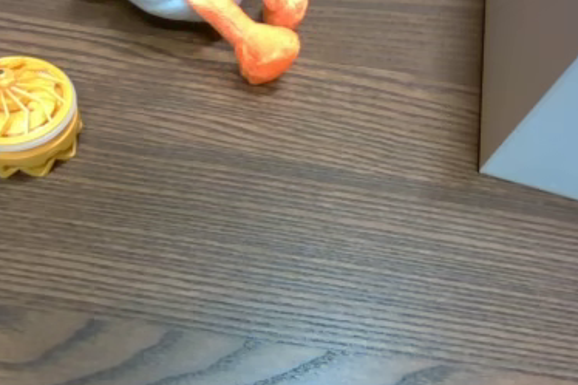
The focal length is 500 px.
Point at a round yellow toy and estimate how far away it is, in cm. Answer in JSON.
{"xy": [14, 116], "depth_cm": 20.2}
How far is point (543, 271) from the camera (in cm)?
23.0
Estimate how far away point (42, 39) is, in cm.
25.7
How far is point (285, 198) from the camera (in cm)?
23.1
